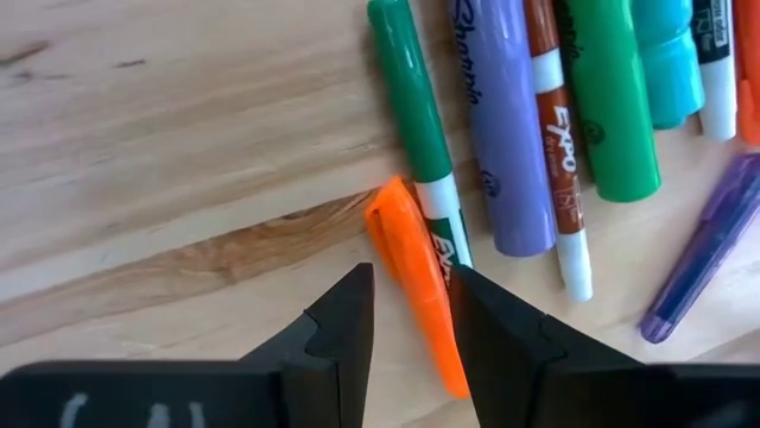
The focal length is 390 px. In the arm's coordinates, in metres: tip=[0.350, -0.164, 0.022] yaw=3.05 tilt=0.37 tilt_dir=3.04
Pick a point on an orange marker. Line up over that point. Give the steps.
Orange marker: pixel (404, 243)
Where the gripper would land: (402, 267)
Error right in the picture ≈ 0.001 m
Error up in the picture ≈ 0.008 m
Picture right, in the arm's axes = (cos(yaw), sin(yaw)) = (cos(3.05), sin(3.05)) = (-0.996, 0.091)
Picture up, in the arm's axes = (-sin(yaw), cos(yaw)) = (-0.091, -0.996)
Move = error right × picture right + error up × picture up = 0.001 × (-0.996, 0.091) + 0.008 × (-0.091, -0.996) = (-0.002, -0.008) m
Target = tip + move = (0.350, -0.164) + (-0.002, -0.008) = (0.348, -0.172) m
Length of the move = √((-0.002)² + (-0.008)²) = 0.008 m
Lined up before moving (within 0.02 m)? 0.008 < 0.02, so yes
